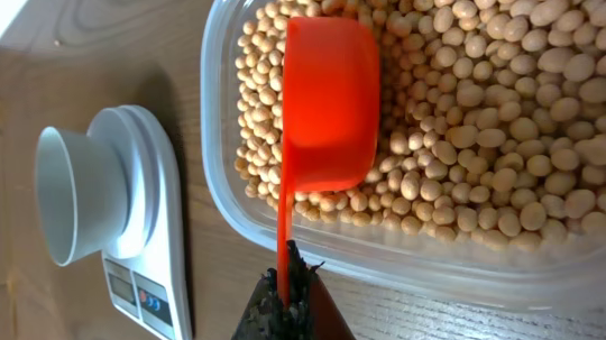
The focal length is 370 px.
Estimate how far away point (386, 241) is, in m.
0.124
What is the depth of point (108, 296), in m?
0.468
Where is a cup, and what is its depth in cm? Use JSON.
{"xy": [82, 193], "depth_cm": 27.2}
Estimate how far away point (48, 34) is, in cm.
56.8
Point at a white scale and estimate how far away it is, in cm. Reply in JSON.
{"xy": [144, 263], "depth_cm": 33.5}
